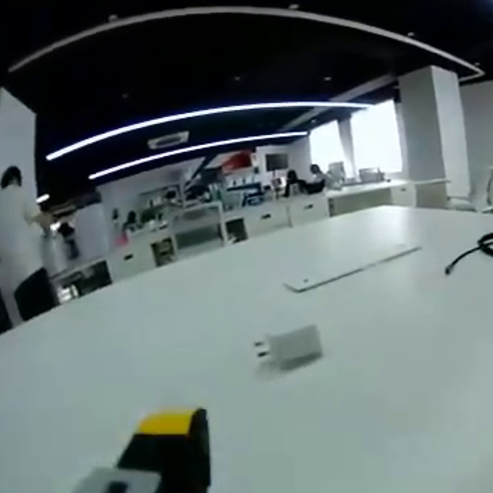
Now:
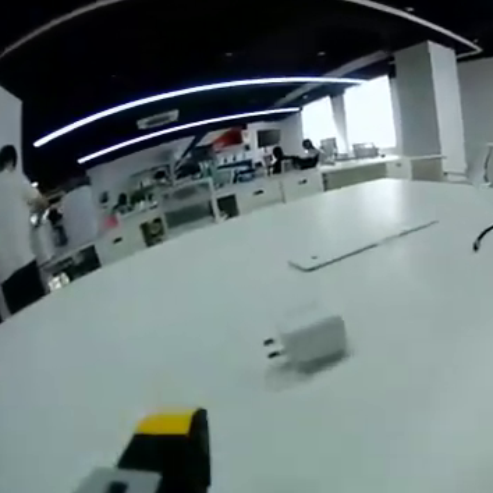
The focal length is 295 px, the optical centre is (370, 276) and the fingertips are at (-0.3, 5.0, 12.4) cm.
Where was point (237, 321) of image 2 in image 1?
[233, 334]
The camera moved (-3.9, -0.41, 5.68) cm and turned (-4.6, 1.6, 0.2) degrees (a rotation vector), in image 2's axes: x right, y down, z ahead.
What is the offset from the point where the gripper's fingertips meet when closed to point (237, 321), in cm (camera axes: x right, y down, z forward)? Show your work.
Match in image 1: (233, 334)
Lens distortion: too large to triangulate
Depth by eye ≈ 28.8 cm
Right of the camera ≈ -14.1 cm
Down from the camera ≈ 4.7 cm
Offset = (right, down, depth) - fingertips = (-14.1, 4.7, 28.8) - (-0.3, 5.0, 12.4) = (-13.8, -0.3, 16.4) cm
If I closed now, would that point be between the fingertips? no
